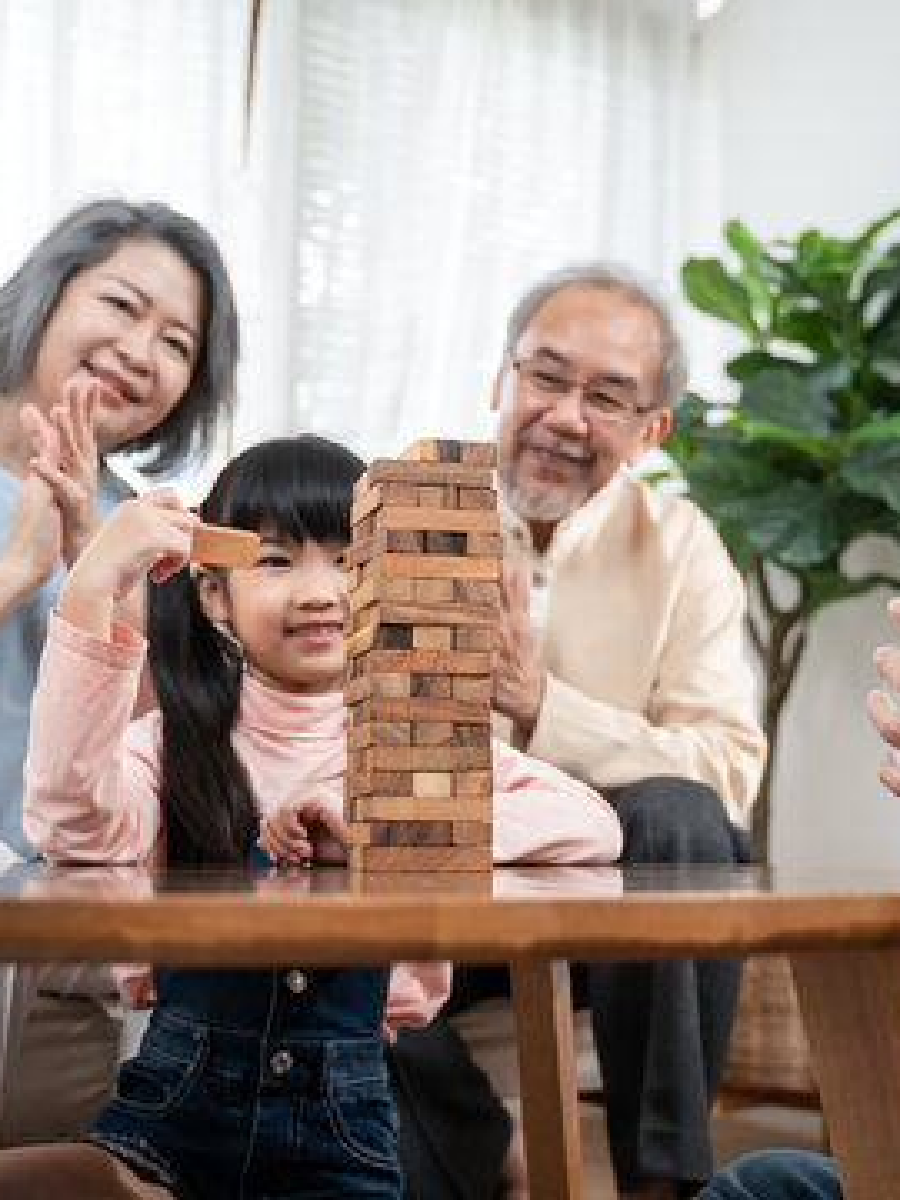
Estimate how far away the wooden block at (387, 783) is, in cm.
91.0
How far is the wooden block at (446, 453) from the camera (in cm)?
96.2
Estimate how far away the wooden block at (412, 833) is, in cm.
90.9
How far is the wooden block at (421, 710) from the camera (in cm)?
91.6
